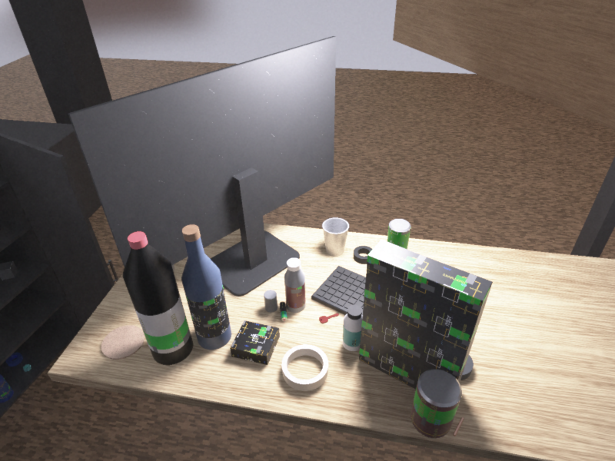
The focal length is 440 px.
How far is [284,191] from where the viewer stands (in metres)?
1.15

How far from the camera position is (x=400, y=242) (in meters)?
1.09

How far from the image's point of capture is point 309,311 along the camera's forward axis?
41.20 inches

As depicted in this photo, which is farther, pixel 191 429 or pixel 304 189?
pixel 191 429

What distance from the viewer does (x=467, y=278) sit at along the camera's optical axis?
0.71 m

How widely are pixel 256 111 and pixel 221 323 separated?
1.519ft

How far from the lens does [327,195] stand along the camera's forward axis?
2.97 m

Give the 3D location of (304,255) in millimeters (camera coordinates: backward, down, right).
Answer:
(-1206, 68, -9)

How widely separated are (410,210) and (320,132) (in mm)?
1779

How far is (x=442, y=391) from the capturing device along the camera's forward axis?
753mm

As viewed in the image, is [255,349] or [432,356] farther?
[255,349]

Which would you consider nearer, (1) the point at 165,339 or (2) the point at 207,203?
(1) the point at 165,339

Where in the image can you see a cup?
[335,239]

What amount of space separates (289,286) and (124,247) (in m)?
0.35

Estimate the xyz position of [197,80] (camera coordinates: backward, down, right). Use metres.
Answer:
(-0.836, -0.283, -0.206)

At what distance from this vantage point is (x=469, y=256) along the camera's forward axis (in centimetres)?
119.1

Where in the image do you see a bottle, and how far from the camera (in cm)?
(352, 328), 91.1 cm

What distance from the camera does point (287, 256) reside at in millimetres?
1190

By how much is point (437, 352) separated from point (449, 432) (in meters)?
0.16
